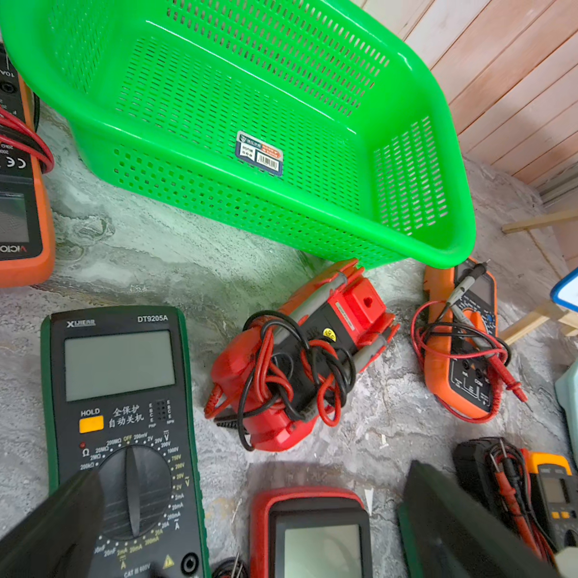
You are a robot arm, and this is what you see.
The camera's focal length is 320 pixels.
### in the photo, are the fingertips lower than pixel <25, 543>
No.

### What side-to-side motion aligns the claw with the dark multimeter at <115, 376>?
Left by 8 cm.

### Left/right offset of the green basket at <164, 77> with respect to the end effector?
Left by 9 cm.

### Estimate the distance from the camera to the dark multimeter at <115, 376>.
20 cm.

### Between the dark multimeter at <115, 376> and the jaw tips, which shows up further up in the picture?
The dark multimeter at <115, 376>.

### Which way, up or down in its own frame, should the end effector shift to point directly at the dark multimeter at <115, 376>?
Down.

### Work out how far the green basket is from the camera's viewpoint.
32 cm.

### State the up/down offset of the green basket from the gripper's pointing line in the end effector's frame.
Up by 12 cm.

